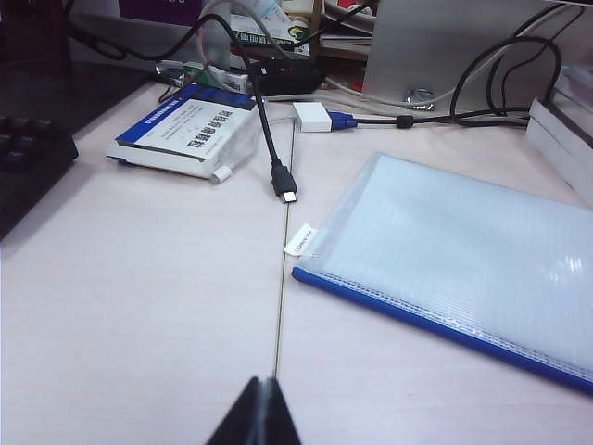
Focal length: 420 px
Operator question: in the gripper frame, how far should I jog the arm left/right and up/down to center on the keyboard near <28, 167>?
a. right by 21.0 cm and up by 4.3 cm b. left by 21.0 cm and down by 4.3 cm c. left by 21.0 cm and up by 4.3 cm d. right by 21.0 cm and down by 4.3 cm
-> b
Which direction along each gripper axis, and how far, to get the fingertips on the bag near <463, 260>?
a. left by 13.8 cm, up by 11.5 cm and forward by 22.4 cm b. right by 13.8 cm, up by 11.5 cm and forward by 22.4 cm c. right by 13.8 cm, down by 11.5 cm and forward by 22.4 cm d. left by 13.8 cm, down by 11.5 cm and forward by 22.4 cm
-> c
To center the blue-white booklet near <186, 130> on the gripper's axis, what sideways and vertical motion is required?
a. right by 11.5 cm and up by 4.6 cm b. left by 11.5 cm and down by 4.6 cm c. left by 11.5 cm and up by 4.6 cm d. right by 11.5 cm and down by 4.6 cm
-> b
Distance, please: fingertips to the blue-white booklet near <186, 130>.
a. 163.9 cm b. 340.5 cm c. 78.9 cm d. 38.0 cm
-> d
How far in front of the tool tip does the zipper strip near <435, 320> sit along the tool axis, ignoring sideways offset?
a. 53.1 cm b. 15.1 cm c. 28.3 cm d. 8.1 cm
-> b
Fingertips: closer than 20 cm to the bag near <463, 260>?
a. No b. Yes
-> a
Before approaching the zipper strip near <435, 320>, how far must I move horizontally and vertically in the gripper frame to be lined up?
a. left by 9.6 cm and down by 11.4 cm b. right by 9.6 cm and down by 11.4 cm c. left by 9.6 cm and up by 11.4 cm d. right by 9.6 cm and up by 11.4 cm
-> b
